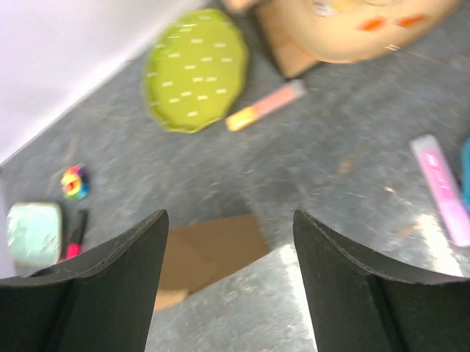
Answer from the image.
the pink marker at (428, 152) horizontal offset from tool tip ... right: 21.1 cm
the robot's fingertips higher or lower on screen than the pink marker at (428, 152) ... lower
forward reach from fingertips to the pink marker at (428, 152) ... 13.5 cm
